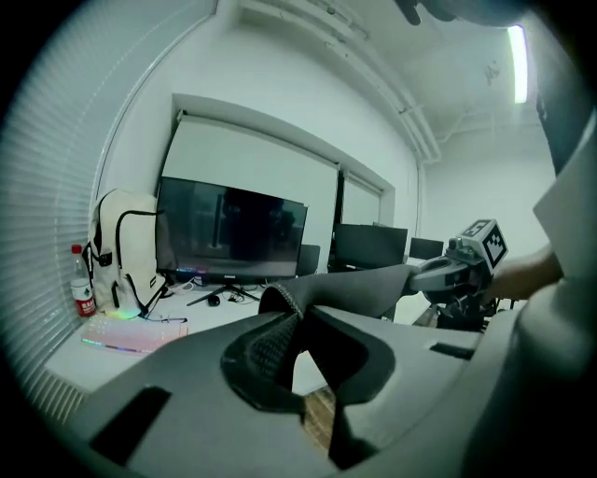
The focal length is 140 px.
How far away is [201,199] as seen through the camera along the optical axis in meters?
0.458

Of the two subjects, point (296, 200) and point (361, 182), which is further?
point (361, 182)

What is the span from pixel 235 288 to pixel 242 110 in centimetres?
103.3

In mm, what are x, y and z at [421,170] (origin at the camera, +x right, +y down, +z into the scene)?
(2293, -1268, 1999)

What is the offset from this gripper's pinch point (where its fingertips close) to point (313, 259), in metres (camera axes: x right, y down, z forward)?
(0.090, 0.084, 0.793)

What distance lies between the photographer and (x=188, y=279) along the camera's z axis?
21.42 inches

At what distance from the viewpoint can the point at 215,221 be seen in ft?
1.626

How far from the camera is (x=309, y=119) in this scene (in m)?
0.856

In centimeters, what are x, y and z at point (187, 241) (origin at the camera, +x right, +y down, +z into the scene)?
(-42.3, 1.3, 45.9)

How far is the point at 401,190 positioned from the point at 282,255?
6.298ft

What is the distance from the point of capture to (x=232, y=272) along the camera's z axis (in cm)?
55.8

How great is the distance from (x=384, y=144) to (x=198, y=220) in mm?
2020

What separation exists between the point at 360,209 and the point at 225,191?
139.5cm

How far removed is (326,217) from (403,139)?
2143 mm

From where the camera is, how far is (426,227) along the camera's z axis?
214.1 centimetres

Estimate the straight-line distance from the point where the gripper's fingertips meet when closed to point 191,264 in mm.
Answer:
569

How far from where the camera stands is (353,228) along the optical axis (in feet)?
2.258

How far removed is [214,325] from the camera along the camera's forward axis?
0.382m

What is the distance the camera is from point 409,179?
70.58 inches

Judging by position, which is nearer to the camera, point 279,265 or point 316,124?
point 279,265

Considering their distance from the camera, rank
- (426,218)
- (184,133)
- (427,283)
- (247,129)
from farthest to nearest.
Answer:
1. (426,218)
2. (247,129)
3. (184,133)
4. (427,283)

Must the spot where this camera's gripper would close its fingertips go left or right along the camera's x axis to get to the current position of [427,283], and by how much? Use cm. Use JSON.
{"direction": "right", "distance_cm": 19.4}

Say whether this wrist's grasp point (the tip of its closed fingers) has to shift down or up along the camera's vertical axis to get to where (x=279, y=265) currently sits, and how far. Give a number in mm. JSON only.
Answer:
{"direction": "down", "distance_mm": 77}

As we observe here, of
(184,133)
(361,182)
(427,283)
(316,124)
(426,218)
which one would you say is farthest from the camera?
(426,218)

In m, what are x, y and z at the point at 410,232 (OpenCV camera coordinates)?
(1.795, -0.080, 1.911)

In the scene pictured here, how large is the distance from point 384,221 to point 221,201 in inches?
70.32
